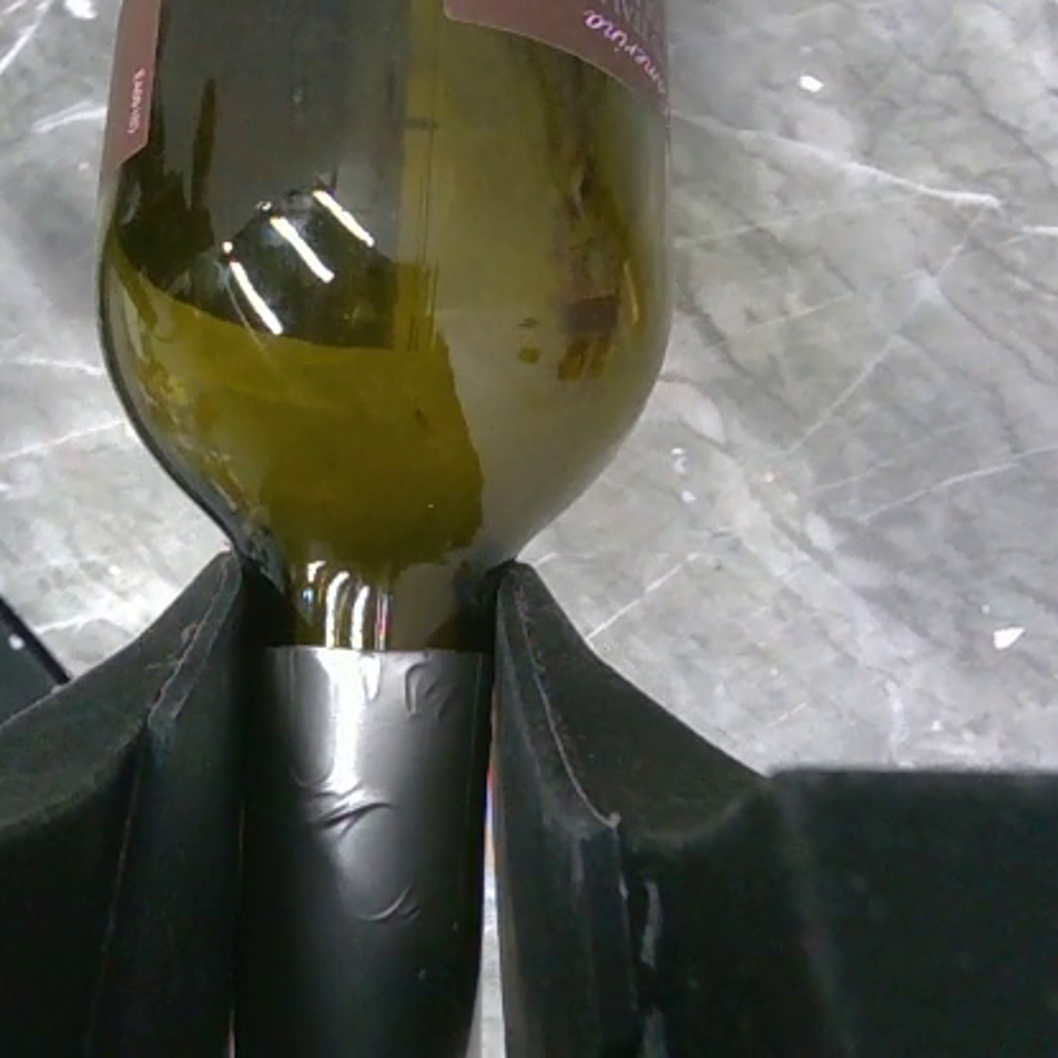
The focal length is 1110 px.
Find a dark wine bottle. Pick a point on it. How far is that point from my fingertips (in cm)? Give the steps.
Where the fingertips would meet: at (377, 580), depth ≈ 14.9 cm
Dark wine bottle: at (388, 299), depth ≈ 11.3 cm
Ahead = object depth − fingertip depth = 11.3 − 14.9 = -3.6 cm
Right of the fingertips ≈ 0.3 cm
Down from the fingertips ≈ -3.3 cm
Total distance = √(ahead² + right² + down²) = √((-3.6)² + 0.3² + (-3.3)²) = 4.9 cm
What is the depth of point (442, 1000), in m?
0.116
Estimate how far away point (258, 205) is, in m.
0.115
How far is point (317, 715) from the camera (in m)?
0.118
